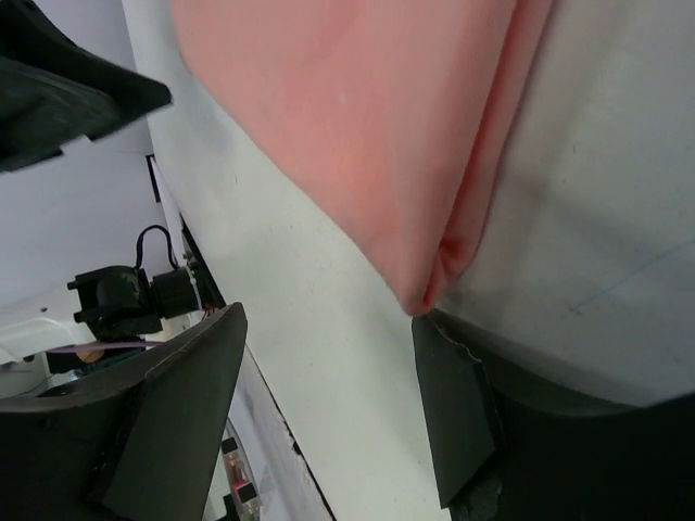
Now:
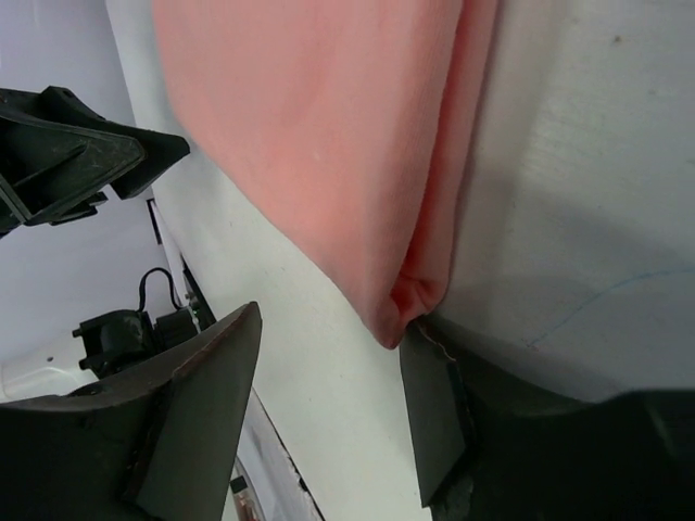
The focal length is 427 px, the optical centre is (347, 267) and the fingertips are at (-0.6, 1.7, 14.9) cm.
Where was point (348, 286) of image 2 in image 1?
[371, 246]
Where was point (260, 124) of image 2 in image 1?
[280, 59]
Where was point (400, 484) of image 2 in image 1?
[402, 452]
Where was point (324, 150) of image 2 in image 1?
[352, 89]
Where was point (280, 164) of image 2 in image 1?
[300, 107]
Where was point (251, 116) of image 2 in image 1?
[270, 51]
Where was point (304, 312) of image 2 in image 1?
[311, 272]
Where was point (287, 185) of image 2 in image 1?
[307, 127]
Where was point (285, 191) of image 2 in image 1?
[304, 135]
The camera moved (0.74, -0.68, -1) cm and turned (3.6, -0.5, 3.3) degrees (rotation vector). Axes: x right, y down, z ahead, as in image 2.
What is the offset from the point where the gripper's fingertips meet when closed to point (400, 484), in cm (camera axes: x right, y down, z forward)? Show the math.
In image 1: (402, 452)
Lens distortion: small
Without the rotation = (402, 452) rotated by (-3.6, 0.5, -3.3) degrees = (419, 481)
Parallax in x = 419 - 400 = 19 px
Pixels from centre = 419 - 347 = 72 px
Depth = (focal length × move right - pixels from centre × move ahead) / parallax = (427 × 0.74 - 72 × (-1)) / 19 = (315.98 - (-72)) / 19 = 387.98 / 19 = 20.4 cm
Right of the camera = (x - centre x) × depth / focal length = (400 - 347) × 20.4 / 427 = 2.5 cm
Down from the camera = (y - centre y) × depth / focal length = (484 - 267) × 20.4 / 427 = 10.4 cm
From the fingertips = (right, down, depth) - fingertips = (2.5, 10.4, 20.4) - (-0.6, 1.7, 14.9) = (3.1, 8.7, 5.5) cm
Would closing now pinch that exact spot? no
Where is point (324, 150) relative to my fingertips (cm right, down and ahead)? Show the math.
In image 1: (352, 89)
Lens distortion: small
Without the rotation = (352, 89) rotated by (-3.6, 0.5, -3.3) degrees = (346, 120)
Parallax in y = 120 - 150 = -30 px
Pixels from centre = 120 - 267 = -147 px
Depth = (focal length × move down - pixels from centre × move ahead) / parallax = (427 × (-0.68) - (-147) × (-1)) / (-30) = (-290.36 - 147) / (-30) = -437.36 / (-30) = 14.6 cm
Right of the camera = (x - centre x) × depth / focal length = (324 - 347) × 14.6 / 427 = -0.8 cm
Down from the camera = (y - centre y) × depth / focal length = (150 - 267) × 14.6 / 427 = -4.0 cm
From the fingertips = (right, down, depth) - fingertips = (-0.8, -4.0, 14.6) - (-0.6, 1.7, 14.9) = (-0.2, -5.7, -0.3) cm
Would closing now pinch that exact spot? no
